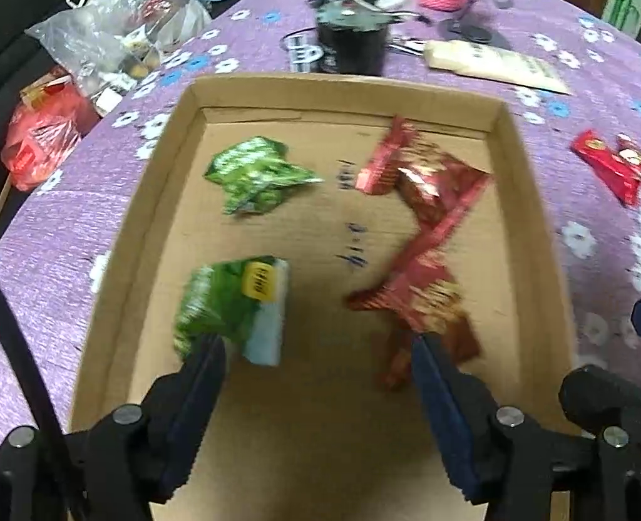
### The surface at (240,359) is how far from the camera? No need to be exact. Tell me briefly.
17 cm from the camera.

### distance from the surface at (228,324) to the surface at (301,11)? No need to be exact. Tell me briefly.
About 33 cm, straight-line.

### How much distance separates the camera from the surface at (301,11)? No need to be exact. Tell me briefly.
The depth is 33 cm.

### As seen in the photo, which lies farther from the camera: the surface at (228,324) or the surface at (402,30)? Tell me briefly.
I'd go with the surface at (402,30).

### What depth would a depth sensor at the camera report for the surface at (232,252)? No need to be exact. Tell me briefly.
20 cm or so.

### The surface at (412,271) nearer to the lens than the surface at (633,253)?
Yes.

